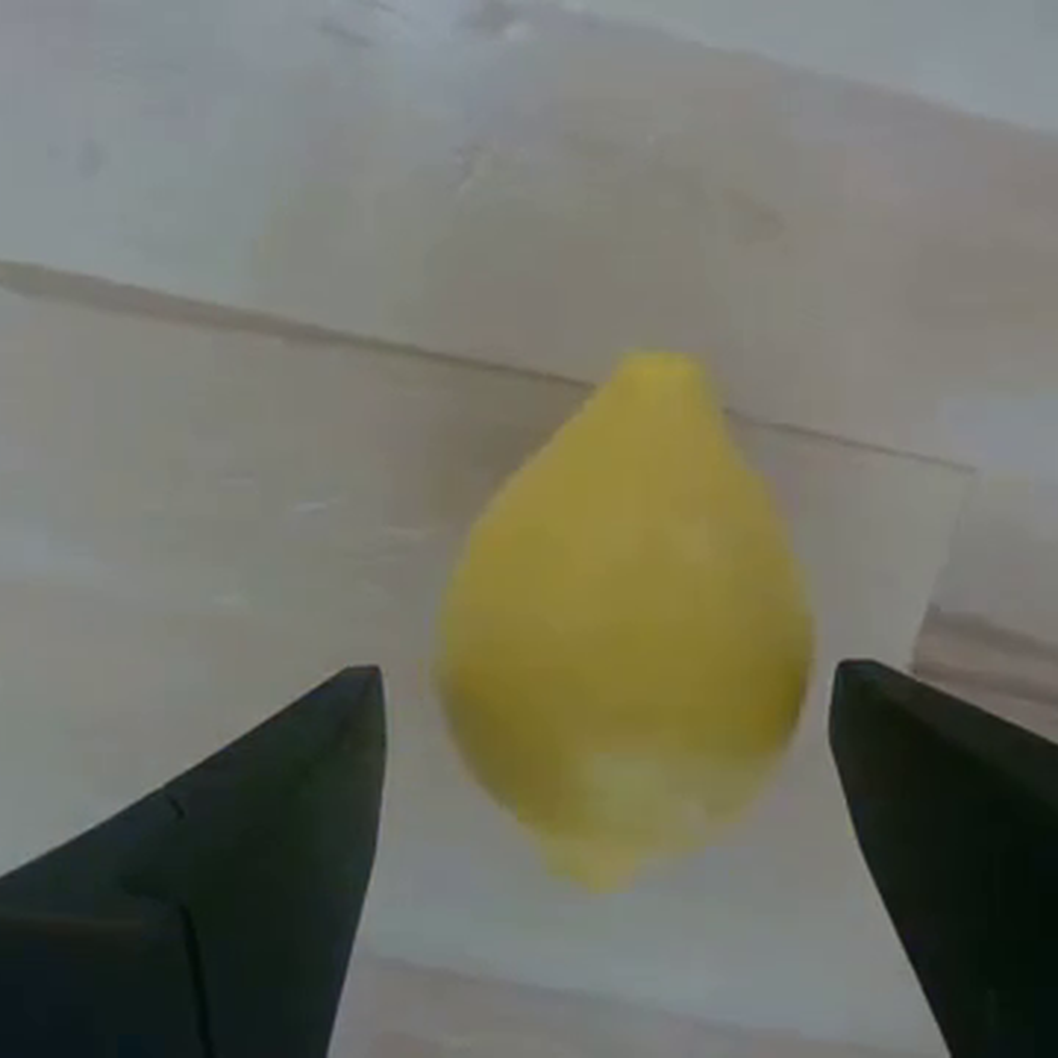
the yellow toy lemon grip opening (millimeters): 41
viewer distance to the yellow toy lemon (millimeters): 96
